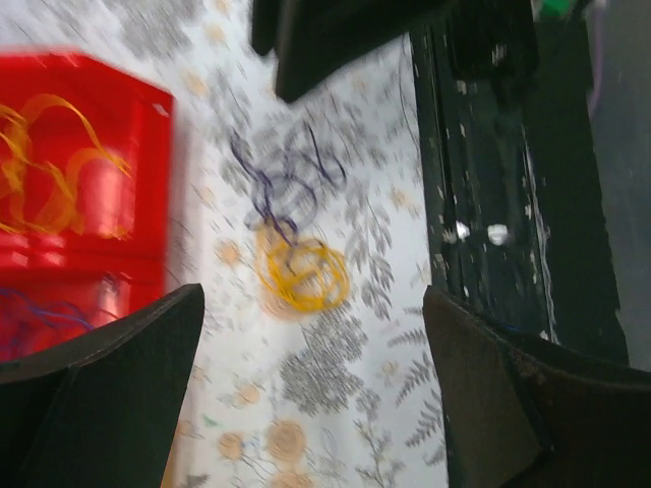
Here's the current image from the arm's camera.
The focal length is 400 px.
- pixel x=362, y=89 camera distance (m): 0.319
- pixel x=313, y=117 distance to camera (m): 0.315
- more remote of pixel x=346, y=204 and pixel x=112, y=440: pixel x=346, y=204
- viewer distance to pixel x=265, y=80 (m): 0.319
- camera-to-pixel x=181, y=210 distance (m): 0.304
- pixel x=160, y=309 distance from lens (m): 0.114
